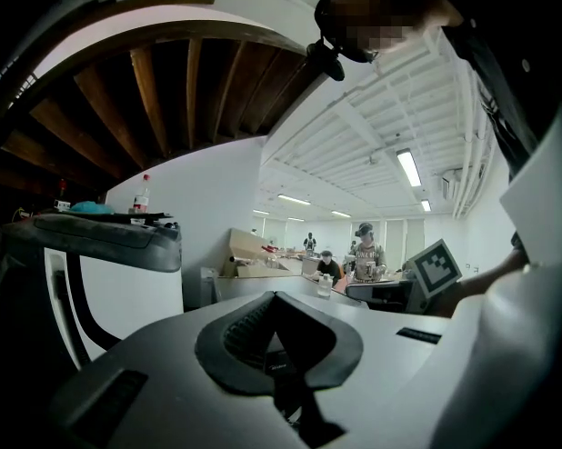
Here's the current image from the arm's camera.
**Question:** Straight-line distance, the spot at pixel <319, 162> to the spot at pixel <379, 185>?
A. 1.67 metres B. 2.88 metres C. 4.97 metres
**Answer:** A.

**Question:** Straight-line distance, the spot at pixel <325, 211> to the spot at pixel <344, 142>?
A. 3.06 metres B. 0.75 metres C. 1.20 metres D. 1.92 metres
**Answer:** A.

**Question:** Straight-line distance, the spot at pixel <174, 231> to the spot at pixel <257, 150>?
A. 0.41 metres B. 1.73 metres C. 0.67 metres D. 1.07 metres
**Answer:** B.

**Question:** Out of the spot at pixel <325, 211> and the spot at pixel <379, 185>, which is closer in?
A. the spot at pixel <325, 211> B. the spot at pixel <379, 185>
**Answer:** B.

